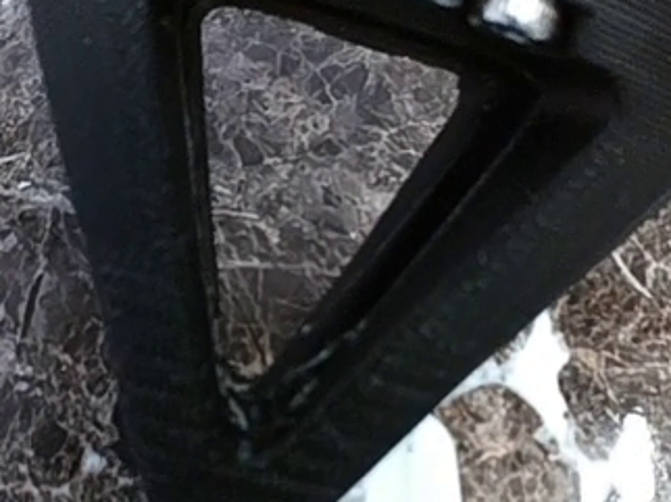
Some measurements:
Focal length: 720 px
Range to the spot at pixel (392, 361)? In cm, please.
7cm
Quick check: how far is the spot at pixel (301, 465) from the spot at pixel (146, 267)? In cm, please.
3cm
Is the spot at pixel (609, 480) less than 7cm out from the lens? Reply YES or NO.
NO
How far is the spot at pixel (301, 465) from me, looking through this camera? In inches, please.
3in
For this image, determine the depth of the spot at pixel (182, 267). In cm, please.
6cm
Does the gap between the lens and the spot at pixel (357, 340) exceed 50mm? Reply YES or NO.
YES
